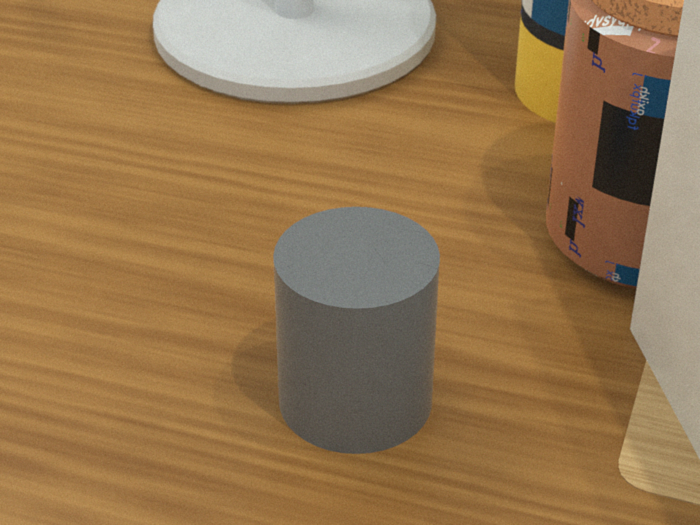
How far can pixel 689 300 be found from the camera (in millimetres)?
502

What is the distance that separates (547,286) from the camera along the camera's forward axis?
0.590 metres

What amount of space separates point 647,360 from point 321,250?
5.68 inches

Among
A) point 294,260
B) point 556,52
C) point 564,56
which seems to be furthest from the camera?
point 556,52

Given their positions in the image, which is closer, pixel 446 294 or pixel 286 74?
pixel 446 294

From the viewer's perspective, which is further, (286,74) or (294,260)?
(286,74)

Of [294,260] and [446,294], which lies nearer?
[294,260]

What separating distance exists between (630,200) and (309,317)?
152 mm

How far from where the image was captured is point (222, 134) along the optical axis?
681 mm

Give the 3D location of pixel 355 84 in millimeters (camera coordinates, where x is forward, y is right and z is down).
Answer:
(702, 3, -89)

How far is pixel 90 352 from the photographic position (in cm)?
55.6

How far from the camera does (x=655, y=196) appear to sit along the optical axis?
1.718 ft

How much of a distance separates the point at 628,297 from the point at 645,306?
0.124ft

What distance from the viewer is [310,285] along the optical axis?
480 millimetres

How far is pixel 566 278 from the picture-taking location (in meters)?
0.594

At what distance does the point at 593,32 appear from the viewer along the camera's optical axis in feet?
1.739

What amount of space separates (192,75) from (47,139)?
83 millimetres

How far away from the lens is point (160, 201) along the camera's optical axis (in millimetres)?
637

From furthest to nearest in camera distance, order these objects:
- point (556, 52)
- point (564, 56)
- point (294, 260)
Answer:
1. point (556, 52)
2. point (564, 56)
3. point (294, 260)

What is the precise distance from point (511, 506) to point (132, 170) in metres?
0.261

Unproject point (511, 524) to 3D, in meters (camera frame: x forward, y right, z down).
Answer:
(0.486, 0.056, 0.090)

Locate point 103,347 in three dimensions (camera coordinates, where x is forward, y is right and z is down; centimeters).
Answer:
(55.8, -9.8, 3.4)
